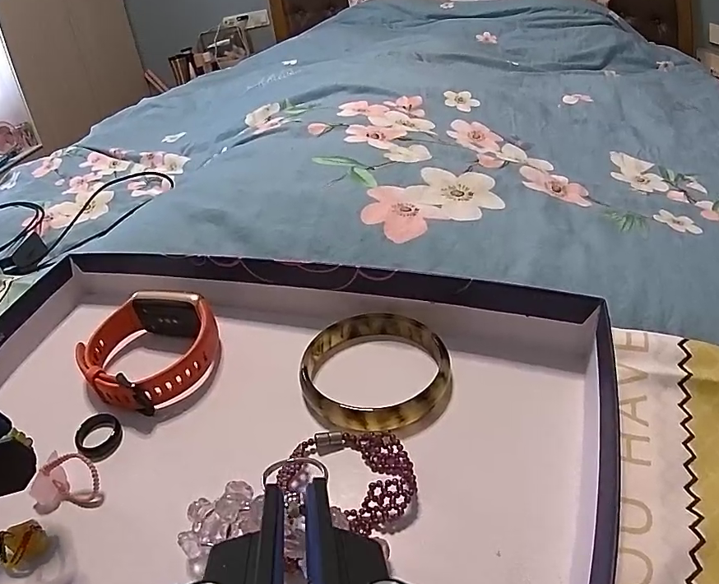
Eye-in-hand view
Operator: nearer the camera? the spot at pixel (x=55, y=136) or the spot at pixel (x=95, y=325)
Robot: The spot at pixel (x=95, y=325).
Operator: Length of the straight line joining the orange watch at (x=156, y=353) and the spot at pixel (x=55, y=136)?
Robot: About 2471 millimeters.
Operator: Find the real distance, not the image one, between the spot at pixel (x=25, y=199) and the spot at pixel (x=362, y=231).
Robot: About 712 millimeters.
Operator: Order the spot at pixel (x=174, y=2) and the spot at pixel (x=146, y=279) by distance to the camera: which is closest?
Robot: The spot at pixel (x=146, y=279).
Operator: Where along the depth axis is the orange watch at (x=156, y=353), counting from the camera?
Robot: About 238 millimeters.
Operator: Camera-to-spot at pixel (x=25, y=199) range?
Robot: About 781 millimeters.
Operator: Okay, the spot at pixel (x=362, y=231) versus the spot at pixel (x=600, y=46): which one's closer to the camera?
Robot: The spot at pixel (x=362, y=231).
